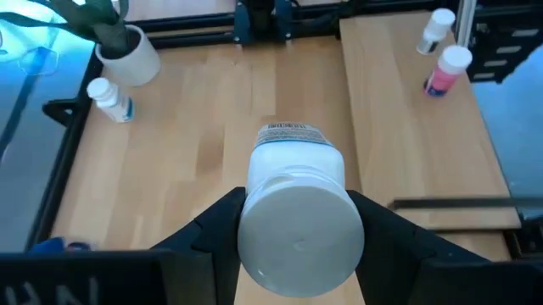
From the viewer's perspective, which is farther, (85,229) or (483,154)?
(85,229)

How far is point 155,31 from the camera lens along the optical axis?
25.54 inches

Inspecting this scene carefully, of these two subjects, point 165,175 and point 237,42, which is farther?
point 237,42

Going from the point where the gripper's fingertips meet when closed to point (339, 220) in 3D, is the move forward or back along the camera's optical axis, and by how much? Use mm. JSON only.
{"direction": "back", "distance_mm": 26}

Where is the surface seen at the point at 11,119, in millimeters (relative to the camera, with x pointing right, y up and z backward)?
(-569, 76, -588)

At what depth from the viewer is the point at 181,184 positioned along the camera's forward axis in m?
0.485

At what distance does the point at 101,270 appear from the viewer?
34 mm

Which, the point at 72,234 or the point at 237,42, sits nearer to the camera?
the point at 72,234

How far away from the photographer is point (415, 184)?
397 millimetres

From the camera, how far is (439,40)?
459mm

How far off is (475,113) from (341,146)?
215 mm

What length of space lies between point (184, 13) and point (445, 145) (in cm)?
63.1

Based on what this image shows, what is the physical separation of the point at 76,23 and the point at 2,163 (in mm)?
346

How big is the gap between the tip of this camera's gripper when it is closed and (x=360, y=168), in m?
0.331

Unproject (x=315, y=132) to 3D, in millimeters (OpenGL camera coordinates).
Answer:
(20, 11, -134)

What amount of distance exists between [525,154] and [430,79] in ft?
3.872

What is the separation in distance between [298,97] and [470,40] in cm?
42.8

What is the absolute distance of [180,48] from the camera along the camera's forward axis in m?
0.627

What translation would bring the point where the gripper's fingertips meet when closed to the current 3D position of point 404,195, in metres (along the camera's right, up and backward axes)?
(0.177, -0.040, -0.283)

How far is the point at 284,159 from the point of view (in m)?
0.109

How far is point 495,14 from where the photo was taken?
55.2 cm

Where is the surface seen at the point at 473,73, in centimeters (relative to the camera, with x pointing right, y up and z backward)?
(50.8, 20.6, -69.1)

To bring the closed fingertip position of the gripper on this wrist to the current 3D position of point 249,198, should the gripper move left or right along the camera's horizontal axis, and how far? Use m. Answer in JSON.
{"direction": "left", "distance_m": 0.018}

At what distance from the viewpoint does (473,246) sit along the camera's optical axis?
397mm

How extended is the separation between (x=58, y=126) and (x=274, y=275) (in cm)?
66.1

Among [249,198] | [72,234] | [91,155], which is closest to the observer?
[249,198]

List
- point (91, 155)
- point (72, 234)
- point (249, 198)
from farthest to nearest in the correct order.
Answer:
point (91, 155) → point (72, 234) → point (249, 198)
